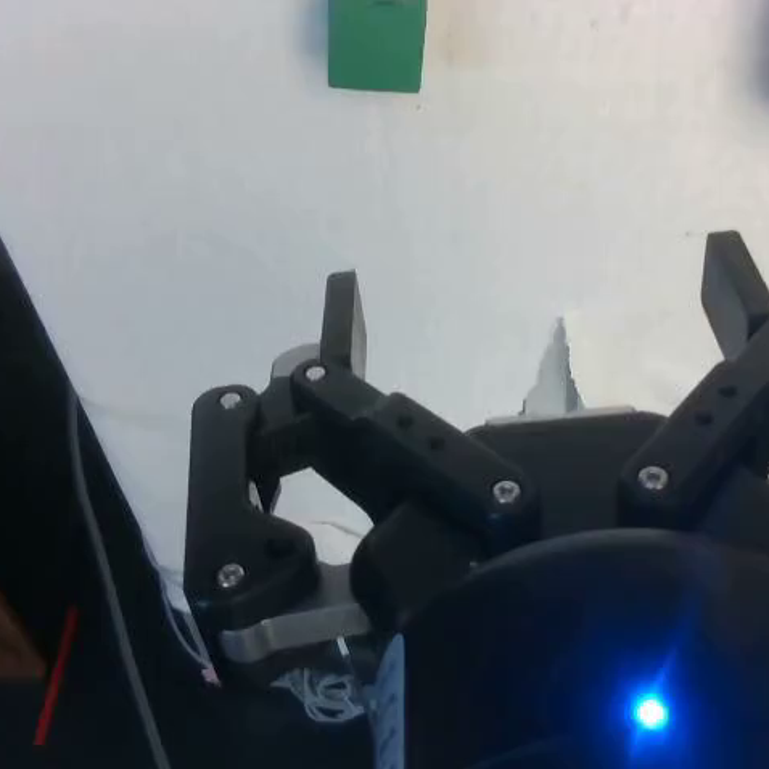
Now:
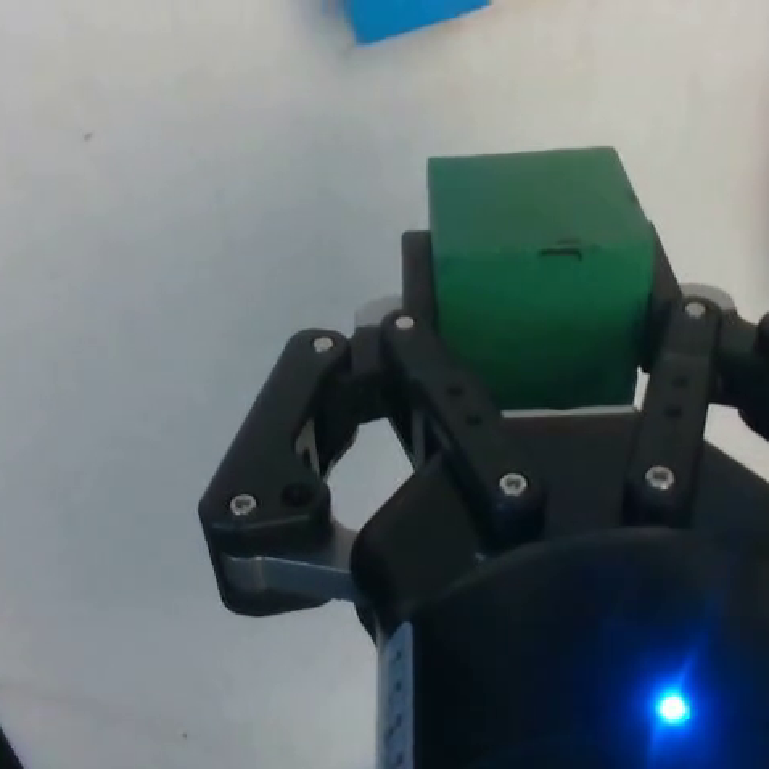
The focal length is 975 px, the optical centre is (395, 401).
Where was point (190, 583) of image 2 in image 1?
[259, 328]
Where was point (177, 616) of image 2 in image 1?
[247, 356]
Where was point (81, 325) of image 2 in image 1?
[183, 106]
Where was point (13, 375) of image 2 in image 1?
[127, 147]
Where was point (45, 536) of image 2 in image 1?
[145, 284]
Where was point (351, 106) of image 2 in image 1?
out of view
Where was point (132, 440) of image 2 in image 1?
[219, 205]
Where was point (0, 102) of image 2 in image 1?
out of view
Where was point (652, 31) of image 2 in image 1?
out of view
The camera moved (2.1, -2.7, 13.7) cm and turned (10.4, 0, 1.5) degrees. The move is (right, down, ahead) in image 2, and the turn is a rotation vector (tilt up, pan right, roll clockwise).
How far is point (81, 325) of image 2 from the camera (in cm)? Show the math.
In image 1: (183, 106)
Lens distortion: small
Without the rotation = (183, 106) rotated by (-10.4, 0, -1.5) degrees = (186, 296)
Disparity in x = 186 - 81 = 105 px
Pixels from centre = 186 - 395 = -209 px
Depth = (focal length × move right - pixels from centre × move ahead) / disparity = (975 × 2.1 - (-209) × 13.7) / 105 = (2047.5 - (-2863.3)) / 105 = 4910.8 / 105 = 46.8 cm
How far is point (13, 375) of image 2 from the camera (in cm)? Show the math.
In image 1: (127, 147)
Lens distortion: small
Without the rotation = (127, 147) rotated by (-10.4, 0, -1.5) degrees = (131, 336)
Disparity in x = 131 - 13 = 118 px
Pixels from centre = 131 - 395 = -264 px
Depth = (focal length × move right - pixels from centre × move ahead) / disparity = (975 × 2.1 - (-264) × 13.7) / 118 = (2047.5 - (-3616.8)) / 118 = 5664.3 / 118 = 48.0 cm
